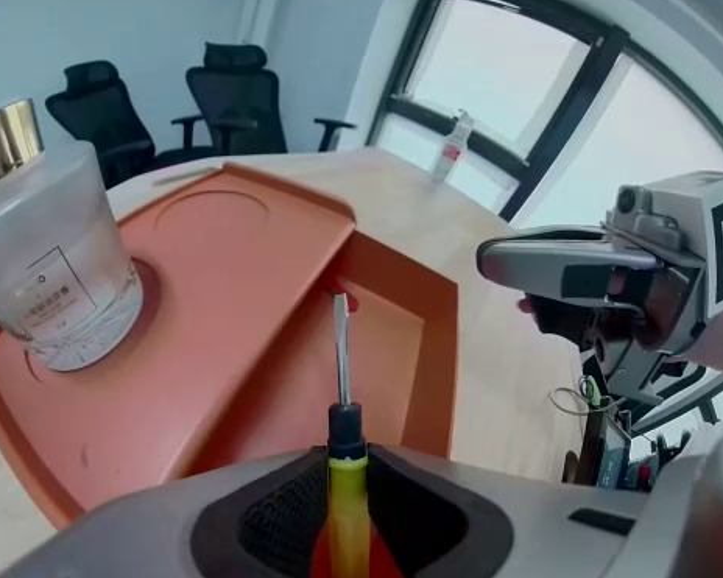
farther item, the screwdriver seen at x=351, y=518 vs point x=524, y=352: point x=524, y=352
camera-to-point x=525, y=148 distance: 998mm
nearer the camera, point x=342, y=284 or point x=148, y=447: point x=148, y=447
distance from camera to point x=321, y=193: 192mm
range the screwdriver seen at x=351, y=518 to point x=148, y=447: 90mm
viewer distance to point x=265, y=167: 403mm
point x=214, y=231 z-depth: 138mm
3D distance between point x=321, y=193 and point x=214, y=231: 91mm
